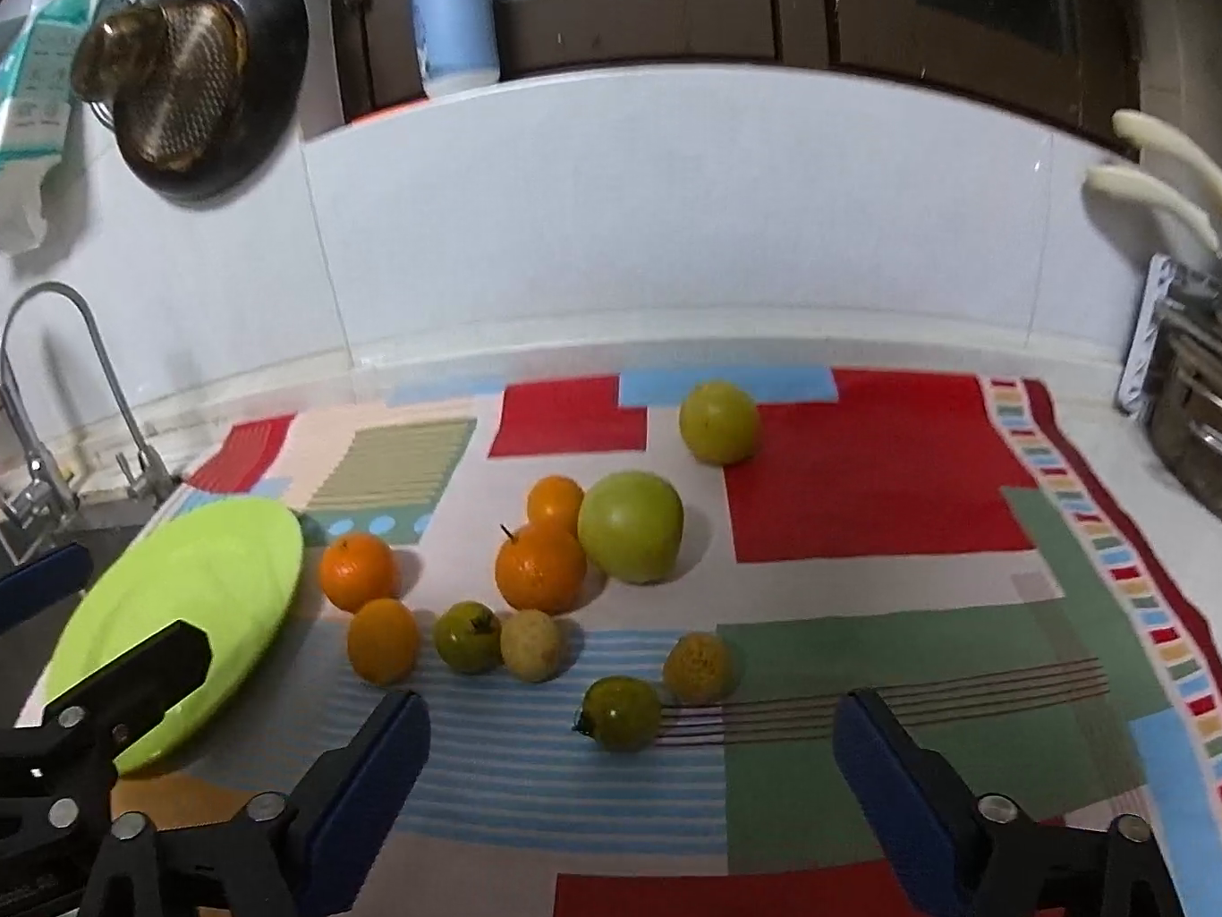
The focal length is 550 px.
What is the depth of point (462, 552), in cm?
28.4
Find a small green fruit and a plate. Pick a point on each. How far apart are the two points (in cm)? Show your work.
Small green fruit: pixel (622, 713), depth: about 18.1 cm
Plate: pixel (202, 598), depth: about 26.1 cm
Difference in the image plane: about 26.0 cm
Depth difference = 26.1 - 18.1 = 8.0 cm
Total distance = sqrt(difference in the image plane^2 + depth difference^2) = sqrt(26.0^2 + 8.0^2) = 27.2 cm
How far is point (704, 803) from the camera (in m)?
0.17
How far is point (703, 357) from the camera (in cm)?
39.3
